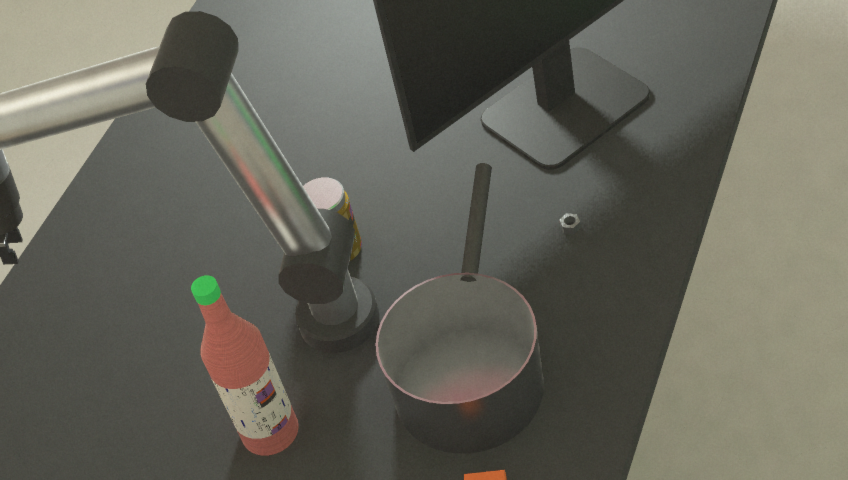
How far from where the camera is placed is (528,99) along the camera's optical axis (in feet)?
6.858

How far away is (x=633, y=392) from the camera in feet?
5.666

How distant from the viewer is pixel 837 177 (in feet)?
10.264

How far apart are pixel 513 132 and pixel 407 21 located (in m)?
0.359

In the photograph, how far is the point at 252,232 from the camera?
201.9cm

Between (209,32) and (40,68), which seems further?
(40,68)

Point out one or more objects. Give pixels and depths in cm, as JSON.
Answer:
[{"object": "nut", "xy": [572, 227], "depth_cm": 190.4}, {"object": "monitor", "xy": [493, 51], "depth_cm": 189.0}]

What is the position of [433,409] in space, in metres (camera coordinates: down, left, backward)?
(0.202, -0.011, -1.640)

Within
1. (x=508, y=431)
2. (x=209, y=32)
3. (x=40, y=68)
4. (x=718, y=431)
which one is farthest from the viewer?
(x=40, y=68)

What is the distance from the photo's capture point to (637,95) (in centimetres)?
205.7

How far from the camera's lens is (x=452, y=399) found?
1.761 metres

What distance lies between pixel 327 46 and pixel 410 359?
672mm

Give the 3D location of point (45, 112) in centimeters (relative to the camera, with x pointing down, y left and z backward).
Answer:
(-14.8, 44.0, -159.9)

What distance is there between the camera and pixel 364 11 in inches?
90.94

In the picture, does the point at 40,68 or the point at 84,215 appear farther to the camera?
the point at 40,68

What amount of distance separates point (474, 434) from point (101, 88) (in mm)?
603

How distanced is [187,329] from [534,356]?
52.9 centimetres

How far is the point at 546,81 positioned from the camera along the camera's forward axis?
2021 mm
